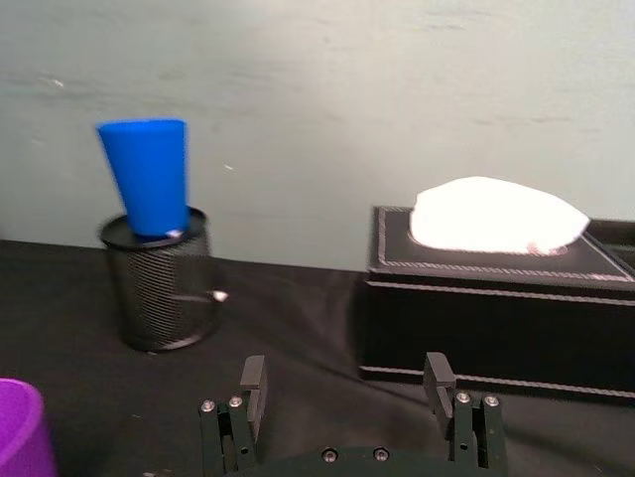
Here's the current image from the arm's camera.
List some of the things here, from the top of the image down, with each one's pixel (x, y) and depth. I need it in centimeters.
1. blue cup: [146, 158], 26.7 cm
2. white tissue: [469, 214], 29.6 cm
3. black mesh pen holder: [164, 287], 29.4 cm
4. black tissue box: [566, 320], 25.2 cm

